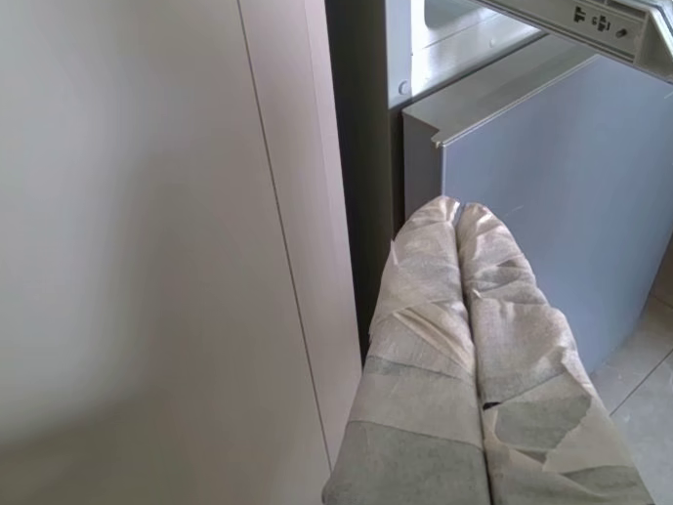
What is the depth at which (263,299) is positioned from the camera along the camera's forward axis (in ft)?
1.898

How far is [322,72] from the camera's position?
48.8cm

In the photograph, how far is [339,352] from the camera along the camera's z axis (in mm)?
706

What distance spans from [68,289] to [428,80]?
1.041ft

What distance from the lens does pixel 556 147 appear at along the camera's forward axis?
605 millimetres

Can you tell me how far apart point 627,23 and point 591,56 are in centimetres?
17.2

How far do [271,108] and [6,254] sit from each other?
0.194 m

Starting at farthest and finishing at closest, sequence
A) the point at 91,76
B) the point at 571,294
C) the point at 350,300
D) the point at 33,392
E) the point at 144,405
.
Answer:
the point at 571,294 → the point at 350,300 → the point at 144,405 → the point at 33,392 → the point at 91,76

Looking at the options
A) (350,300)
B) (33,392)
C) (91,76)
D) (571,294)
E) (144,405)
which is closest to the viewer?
(91,76)

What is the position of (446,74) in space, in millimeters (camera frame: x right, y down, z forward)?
(93, -153, 547)

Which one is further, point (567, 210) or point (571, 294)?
point (571, 294)

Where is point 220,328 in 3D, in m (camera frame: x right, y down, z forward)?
(-0.100, 0.064, 0.564)

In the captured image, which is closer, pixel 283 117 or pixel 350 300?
pixel 283 117

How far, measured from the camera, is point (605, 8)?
40.8cm

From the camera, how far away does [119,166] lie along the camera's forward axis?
420 mm

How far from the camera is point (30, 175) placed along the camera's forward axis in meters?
0.387

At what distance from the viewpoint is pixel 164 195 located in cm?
45.4

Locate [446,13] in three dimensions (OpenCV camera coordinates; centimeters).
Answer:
(8.9, -19.7, 52.4)

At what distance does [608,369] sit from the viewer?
1.205m

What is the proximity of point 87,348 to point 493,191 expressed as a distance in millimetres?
351

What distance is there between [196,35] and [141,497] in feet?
1.402

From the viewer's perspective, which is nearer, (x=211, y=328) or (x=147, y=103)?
(x=147, y=103)

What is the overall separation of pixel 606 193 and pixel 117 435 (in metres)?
0.580
